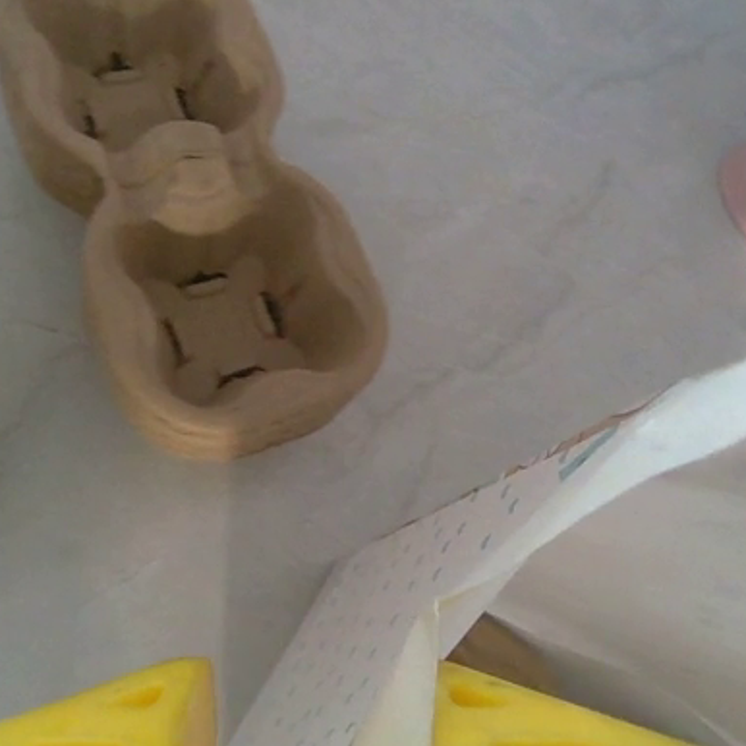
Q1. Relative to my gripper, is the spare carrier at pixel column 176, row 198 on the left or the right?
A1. Left.

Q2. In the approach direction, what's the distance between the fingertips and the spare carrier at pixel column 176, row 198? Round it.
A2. Roughly 0.22m.

